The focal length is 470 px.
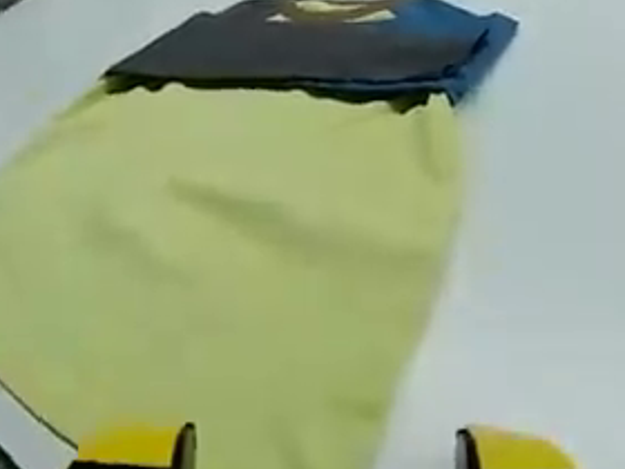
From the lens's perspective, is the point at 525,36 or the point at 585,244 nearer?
the point at 585,244

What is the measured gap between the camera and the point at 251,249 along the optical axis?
0.686 feet

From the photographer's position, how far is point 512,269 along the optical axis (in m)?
0.174

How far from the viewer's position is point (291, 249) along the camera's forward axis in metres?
0.203

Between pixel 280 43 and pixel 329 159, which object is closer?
pixel 329 159

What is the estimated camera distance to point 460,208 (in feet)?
0.665

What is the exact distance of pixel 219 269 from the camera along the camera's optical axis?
20.5cm

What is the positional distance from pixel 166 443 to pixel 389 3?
0.402 m

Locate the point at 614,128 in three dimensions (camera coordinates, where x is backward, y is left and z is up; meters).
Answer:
(-0.220, -0.169, 0.057)

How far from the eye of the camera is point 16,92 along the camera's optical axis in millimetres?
489

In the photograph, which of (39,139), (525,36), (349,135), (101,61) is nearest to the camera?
(349,135)

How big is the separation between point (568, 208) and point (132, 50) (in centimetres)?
46.6

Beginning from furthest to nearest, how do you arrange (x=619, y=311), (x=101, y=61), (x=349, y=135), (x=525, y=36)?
(x=101, y=61)
(x=525, y=36)
(x=349, y=135)
(x=619, y=311)

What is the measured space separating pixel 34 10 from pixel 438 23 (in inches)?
47.13

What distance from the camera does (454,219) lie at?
0.199 m

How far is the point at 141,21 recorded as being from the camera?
1.829 feet

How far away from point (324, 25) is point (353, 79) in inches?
4.89

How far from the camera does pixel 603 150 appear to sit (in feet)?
0.686

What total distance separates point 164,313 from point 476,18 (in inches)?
12.70

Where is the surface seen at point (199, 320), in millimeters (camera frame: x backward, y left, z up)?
(-186, 46, -35)

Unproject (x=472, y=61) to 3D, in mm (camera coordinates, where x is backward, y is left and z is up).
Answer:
(-279, -104, 111)

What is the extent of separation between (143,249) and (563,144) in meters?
0.222

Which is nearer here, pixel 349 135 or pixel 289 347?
pixel 289 347
